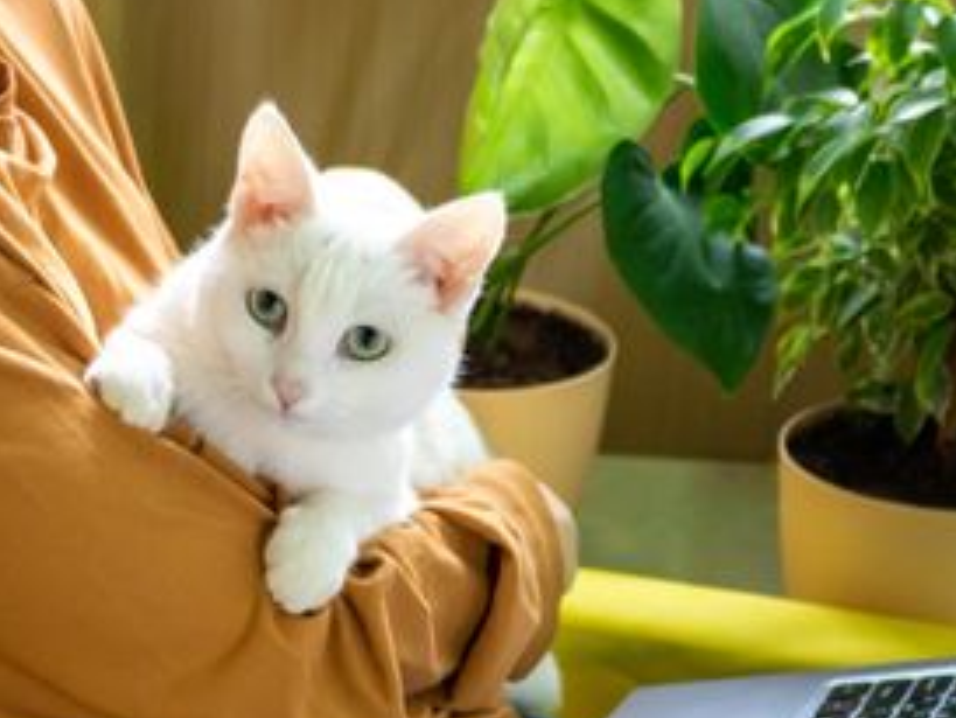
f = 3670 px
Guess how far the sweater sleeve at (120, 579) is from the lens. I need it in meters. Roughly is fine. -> About 1.32 m.
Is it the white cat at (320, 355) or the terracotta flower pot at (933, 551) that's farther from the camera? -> Probably the terracotta flower pot.
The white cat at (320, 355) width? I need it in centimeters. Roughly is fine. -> Close to 15 cm.
